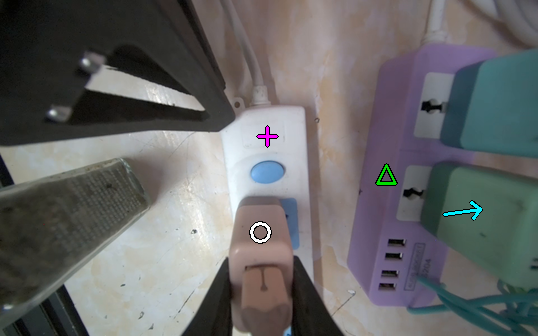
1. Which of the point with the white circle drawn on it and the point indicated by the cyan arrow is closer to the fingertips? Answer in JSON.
{"answer": "point with the white circle drawn on it"}
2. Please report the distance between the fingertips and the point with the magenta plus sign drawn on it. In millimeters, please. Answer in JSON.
{"answer_mm": 65}
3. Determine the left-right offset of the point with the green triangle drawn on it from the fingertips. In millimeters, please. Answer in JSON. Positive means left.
{"left_mm": -81}
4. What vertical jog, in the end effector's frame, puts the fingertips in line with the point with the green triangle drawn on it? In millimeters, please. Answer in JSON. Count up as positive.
{"up_mm": 26}
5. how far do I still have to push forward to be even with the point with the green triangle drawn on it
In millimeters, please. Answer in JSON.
{"answer_mm": 39}
